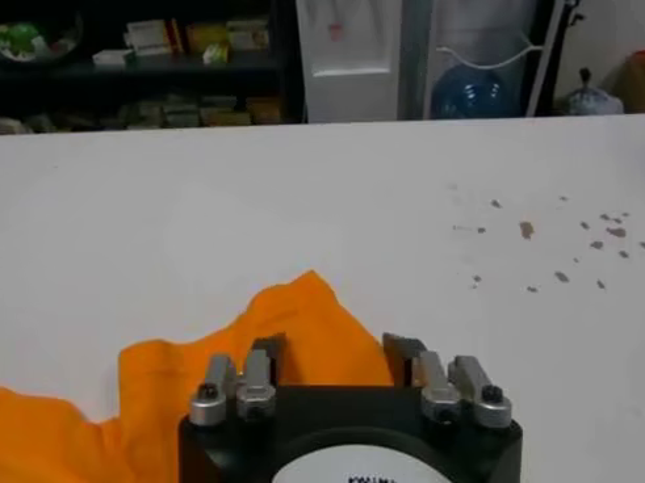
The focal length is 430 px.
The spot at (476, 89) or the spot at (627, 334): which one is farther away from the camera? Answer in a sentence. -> Of the spot at (476, 89) and the spot at (627, 334), the camera is farther from the spot at (476, 89).
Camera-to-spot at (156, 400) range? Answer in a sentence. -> The spot at (156, 400) sits 222mm from the camera.
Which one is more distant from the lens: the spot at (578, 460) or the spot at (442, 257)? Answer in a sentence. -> Between the spot at (578, 460) and the spot at (442, 257), the greater distance from the camera belongs to the spot at (442, 257).
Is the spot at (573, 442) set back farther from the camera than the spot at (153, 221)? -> no
